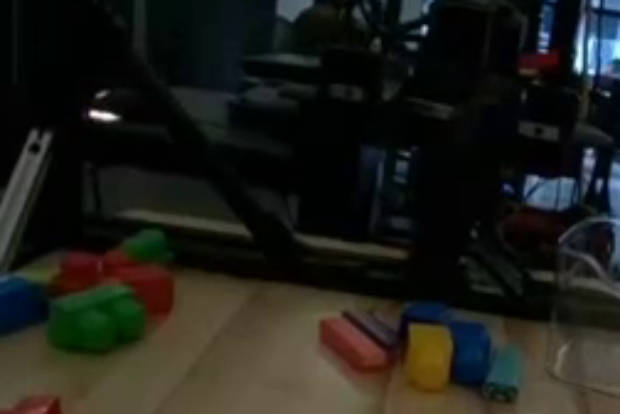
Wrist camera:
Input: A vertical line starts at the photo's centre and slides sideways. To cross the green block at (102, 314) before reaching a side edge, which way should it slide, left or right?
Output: left
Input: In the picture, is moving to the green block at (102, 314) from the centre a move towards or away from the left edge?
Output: towards
